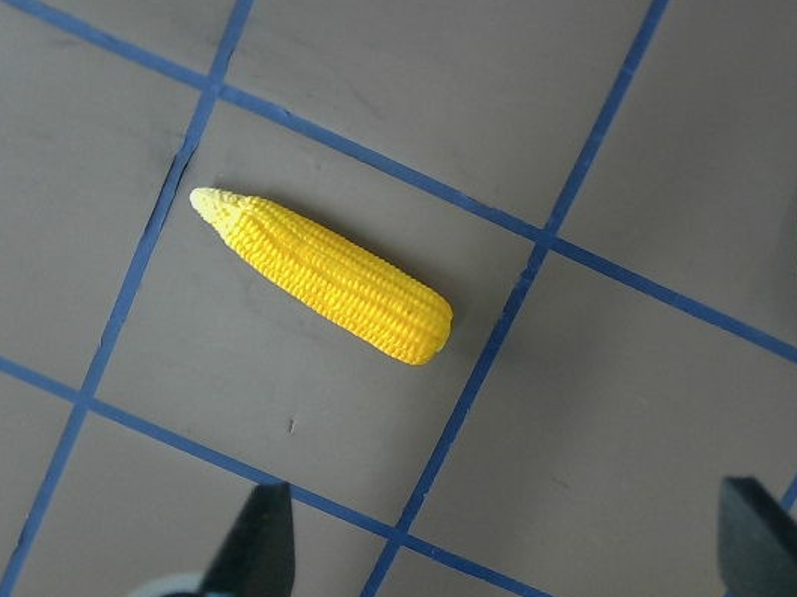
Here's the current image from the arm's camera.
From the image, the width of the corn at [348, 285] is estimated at 4.6 centimeters.
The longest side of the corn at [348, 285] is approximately 18.3 centimeters.
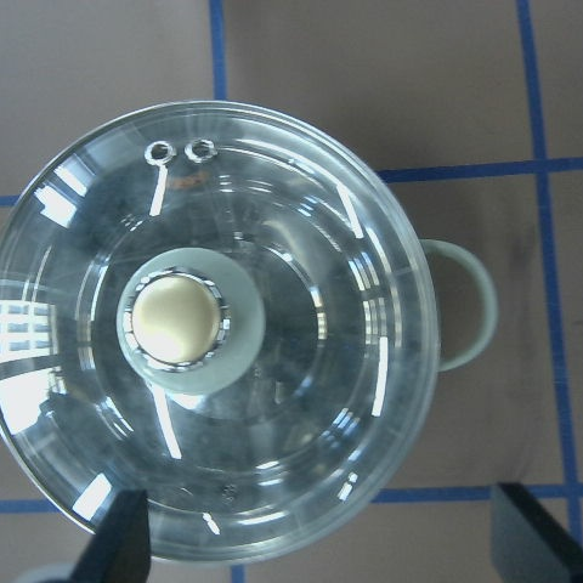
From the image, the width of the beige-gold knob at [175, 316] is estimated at 3.6 centimeters.
